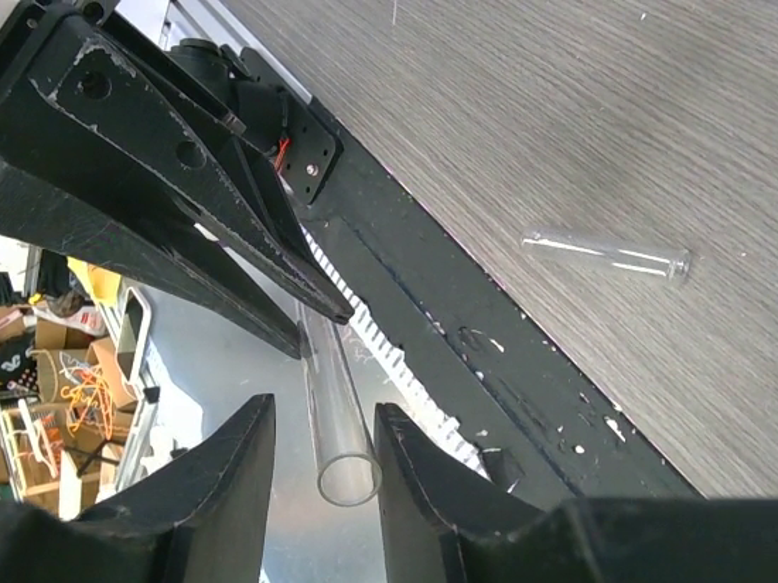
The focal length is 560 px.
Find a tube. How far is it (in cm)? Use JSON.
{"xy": [657, 262], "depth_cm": 31.3}
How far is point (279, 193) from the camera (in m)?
0.221
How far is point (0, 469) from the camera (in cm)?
350.0
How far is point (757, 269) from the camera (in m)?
0.278
